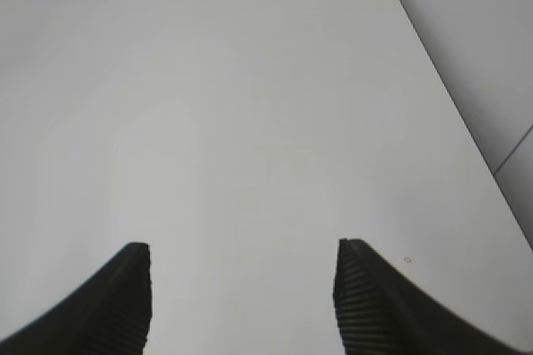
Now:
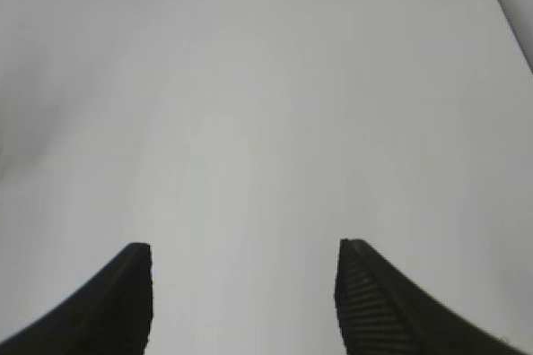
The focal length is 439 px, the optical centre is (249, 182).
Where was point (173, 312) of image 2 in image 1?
[114, 245]
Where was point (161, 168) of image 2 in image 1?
[106, 125]
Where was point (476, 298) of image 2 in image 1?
[394, 231]
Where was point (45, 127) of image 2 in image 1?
out of view
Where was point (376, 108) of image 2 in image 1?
[307, 85]
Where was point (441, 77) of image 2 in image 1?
[361, 65]
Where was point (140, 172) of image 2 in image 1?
[84, 128]
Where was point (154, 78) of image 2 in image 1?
[102, 52]
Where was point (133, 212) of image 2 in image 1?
[75, 161]
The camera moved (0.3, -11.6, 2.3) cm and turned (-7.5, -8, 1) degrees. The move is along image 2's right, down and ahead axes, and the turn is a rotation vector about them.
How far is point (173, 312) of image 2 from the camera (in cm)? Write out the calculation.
Same point in image 1: (114, 245)
Lens distortion: small
With the camera's turn undone = (114, 245) rotated by (7.5, 8, -1) degrees = (180, 188)
Disparity in y = 188 - 312 = -124 px
Pixels from centre = 188 - 182 = 6 px
Depth = (focal length * move down - pixels from centre * move ahead) / disparity = (439 * (-11.6) - 6 * 2.3) / (-124) = (-5092.4 - 13.8) / (-124) = -5106.2 / (-124) = 41.2 cm
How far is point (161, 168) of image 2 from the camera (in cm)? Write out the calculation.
Same point in image 1: (106, 125)
Lens distortion: small
With the camera's turn undone = (106, 125) rotated by (7.5, 8, -1) degrees = (167, 70)
Disparity in y = 70 - 168 = -98 px
Pixels from centre = 70 - 182 = -112 px
Depth = (focal length * move down - pixels from centre * move ahead) / disparity = (439 * (-11.6) - (-112) * 2.3) / (-98) = (-5092.4 - (-257.6)) / (-98) = -4834.8 / (-98) = 49.3 cm
